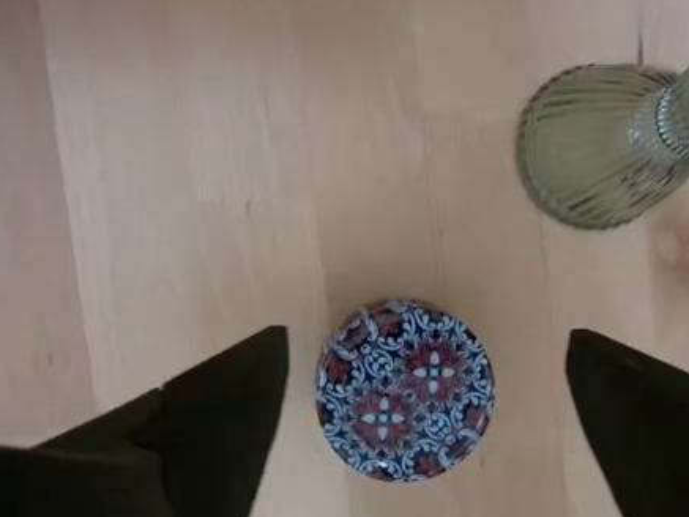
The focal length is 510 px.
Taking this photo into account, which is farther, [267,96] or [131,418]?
[267,96]

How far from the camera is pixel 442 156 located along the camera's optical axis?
209mm

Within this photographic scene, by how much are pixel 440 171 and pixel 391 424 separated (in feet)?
0.34

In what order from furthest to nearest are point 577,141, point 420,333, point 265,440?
point 577,141, point 420,333, point 265,440

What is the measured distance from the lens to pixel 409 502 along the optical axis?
0.21 metres

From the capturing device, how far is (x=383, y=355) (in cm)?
17.0

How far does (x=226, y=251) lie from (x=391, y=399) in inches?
3.45

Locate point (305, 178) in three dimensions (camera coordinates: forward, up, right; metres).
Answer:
(0.206, 0.032, -0.015)

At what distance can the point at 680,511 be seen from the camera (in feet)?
0.23

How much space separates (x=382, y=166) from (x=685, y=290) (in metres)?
0.15

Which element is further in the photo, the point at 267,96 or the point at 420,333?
the point at 267,96

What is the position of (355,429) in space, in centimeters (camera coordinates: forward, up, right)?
(17.1, -5.7, 0.4)

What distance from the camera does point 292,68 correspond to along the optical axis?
20.5cm

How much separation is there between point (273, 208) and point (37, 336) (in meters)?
0.10

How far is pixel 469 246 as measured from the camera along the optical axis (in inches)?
8.30

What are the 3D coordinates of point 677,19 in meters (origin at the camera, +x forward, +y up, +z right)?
(0.212, 0.104, 0.145)

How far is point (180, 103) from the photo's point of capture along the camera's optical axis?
0.20m

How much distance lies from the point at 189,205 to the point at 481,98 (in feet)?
0.41

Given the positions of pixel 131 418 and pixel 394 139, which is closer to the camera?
pixel 131 418

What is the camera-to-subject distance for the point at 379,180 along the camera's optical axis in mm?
208

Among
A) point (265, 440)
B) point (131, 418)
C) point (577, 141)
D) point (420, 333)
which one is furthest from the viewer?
point (577, 141)

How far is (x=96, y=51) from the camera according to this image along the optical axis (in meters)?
0.20

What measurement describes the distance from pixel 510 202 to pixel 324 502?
147 millimetres
